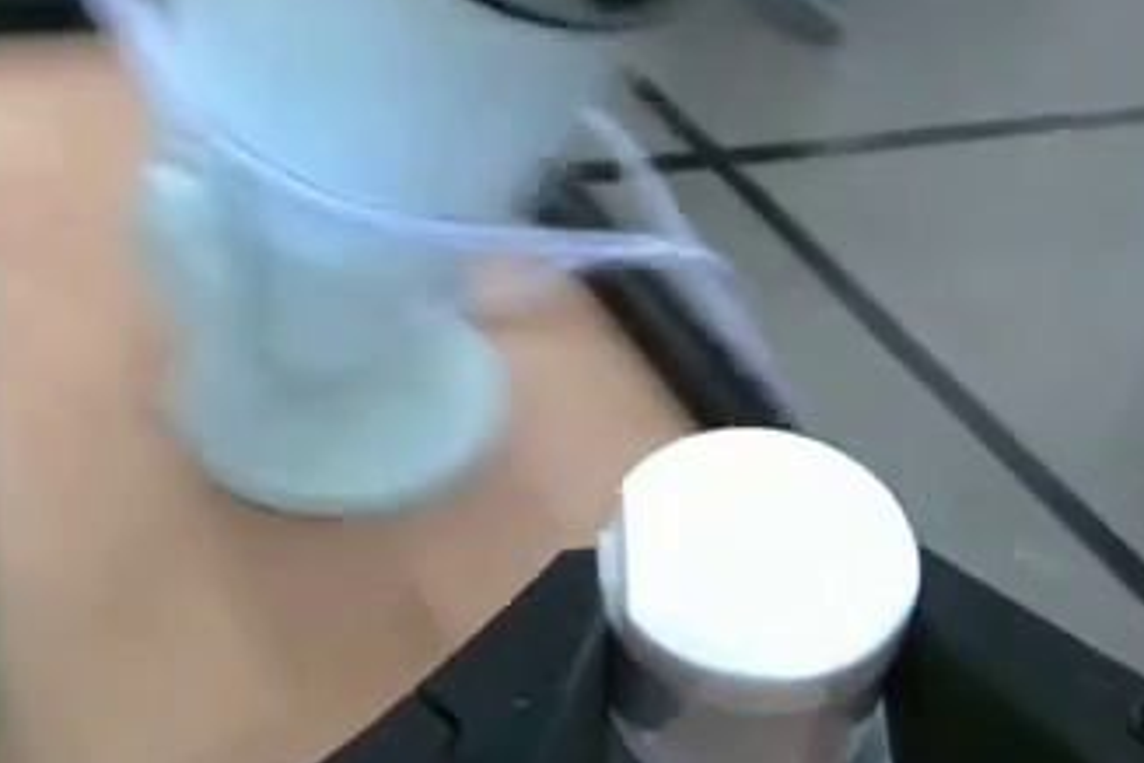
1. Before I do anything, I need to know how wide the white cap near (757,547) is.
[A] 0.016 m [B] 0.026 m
[B]
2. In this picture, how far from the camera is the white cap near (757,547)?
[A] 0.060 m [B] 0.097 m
[B]
